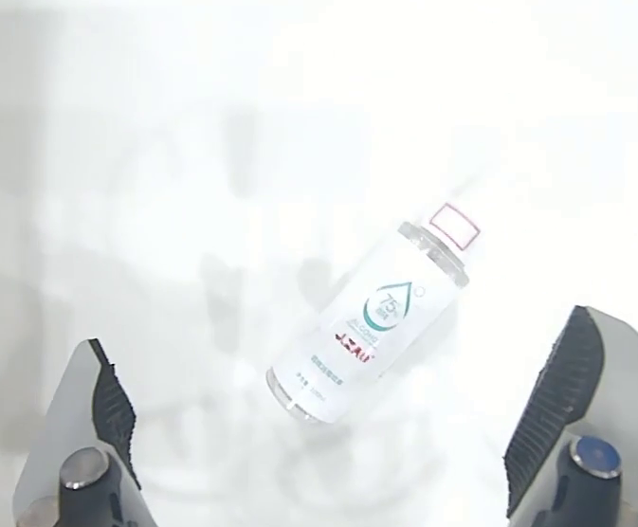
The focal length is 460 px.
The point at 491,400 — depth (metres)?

0.214 m

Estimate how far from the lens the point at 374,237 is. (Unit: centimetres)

21.5 cm

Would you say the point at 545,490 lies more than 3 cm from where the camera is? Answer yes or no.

Yes

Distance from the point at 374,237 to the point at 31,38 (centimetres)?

19.0 cm

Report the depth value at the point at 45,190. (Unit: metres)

0.233 m

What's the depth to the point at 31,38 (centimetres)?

22.7 cm

